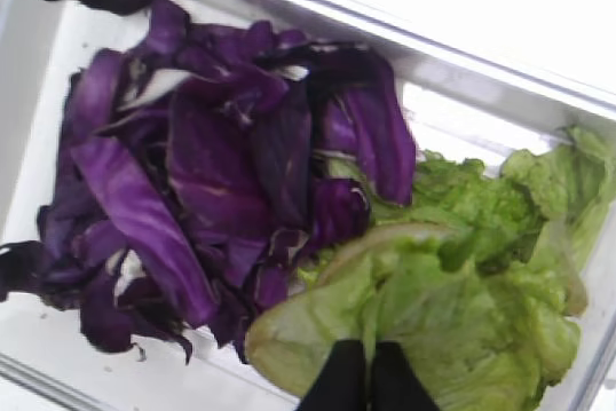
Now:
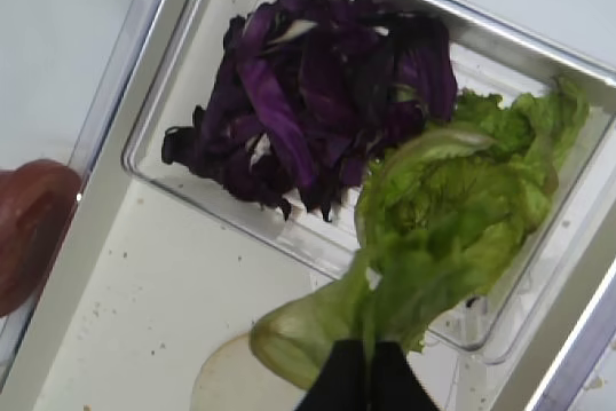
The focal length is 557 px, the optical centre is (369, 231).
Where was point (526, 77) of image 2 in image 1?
[519, 126]
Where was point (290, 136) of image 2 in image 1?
[169, 249]
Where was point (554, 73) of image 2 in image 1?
[564, 122]
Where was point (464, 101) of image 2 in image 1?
[428, 170]
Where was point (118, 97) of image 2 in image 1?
out of view
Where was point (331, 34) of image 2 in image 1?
[219, 86]
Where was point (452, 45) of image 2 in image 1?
[404, 85]
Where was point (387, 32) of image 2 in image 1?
[304, 74]
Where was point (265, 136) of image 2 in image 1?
[132, 252]
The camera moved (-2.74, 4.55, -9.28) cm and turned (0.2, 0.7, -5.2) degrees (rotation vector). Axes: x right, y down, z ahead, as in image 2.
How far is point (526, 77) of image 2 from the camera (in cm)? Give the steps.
In image 1: (519, 126)
Lens distortion: small
Without the rotation = (519, 126) rotated by (-0.2, -0.7, 5.2) degrees = (520, 142)
Disparity in y = 142 - 77 = 65 px
Pixels from centre = 142 - 231 = -89 px
Depth = (focal length * move down - pixels from centre * move ahead) / disparity = (557 * 4.55 - (-89) * (-9.28)) / 65 = (2534.35 - 825.92) / 65 = 1708.43 / 65 = 26.3 cm
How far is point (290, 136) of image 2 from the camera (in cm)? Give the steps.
In image 1: (169, 249)
Lens distortion: small
Without the rotation = (169, 249) rotated by (-0.2, -0.7, 5.2) degrees = (160, 232)
Disparity in x = 160 - 290 = -130 px
Pixels from centre = 160 - 369 = -209 px
Depth = (focal length * move right - pixels from centre * move ahead) / disparity = (557 * (-2.74) - (-209) * (-9.28)) / (-130) = (-1526.18 - 1939.52) / (-130) = -3465.7 / (-130) = 26.7 cm
